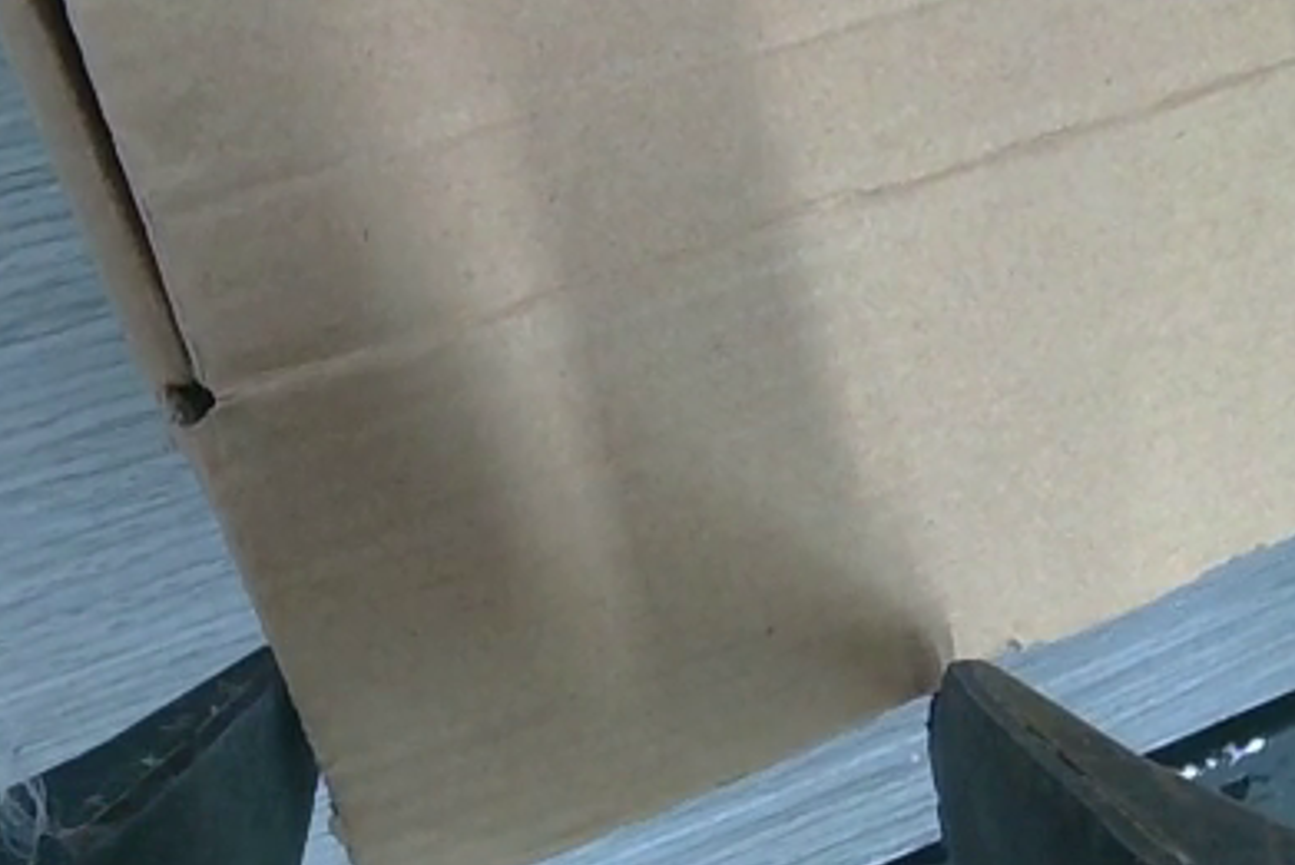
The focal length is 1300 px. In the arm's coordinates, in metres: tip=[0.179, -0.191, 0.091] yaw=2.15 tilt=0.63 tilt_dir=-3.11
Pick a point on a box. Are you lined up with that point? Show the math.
Box: pixel (832, 210)
Going straight down, the gripper lands at: (614, 660)
Offset right in the picture ≈ 0.021 m
Offset up in the picture ≈ 0.051 m
Picture right, in the arm's axes = (cos(yaw), sin(yaw)) = (cos(2.15), sin(2.15)) = (-0.547, 0.837)
Picture up, in the arm's axes = (-sin(yaw), cos(yaw)) = (-0.837, -0.547)
Move = offset right × picture right + offset up × picture up = 0.021 × (-0.547, 0.837) + 0.051 × (-0.837, -0.547) = (-0.054, -0.010) m
Target = tip + move = (0.179, -0.191) + (-0.054, -0.010) = (0.125, -0.201) m
Distance to move = √((-0.054)² + (-0.010)²) = 0.055 m
Lined up (within 0.02 m)? 0.055 ≥ 0.02, so no
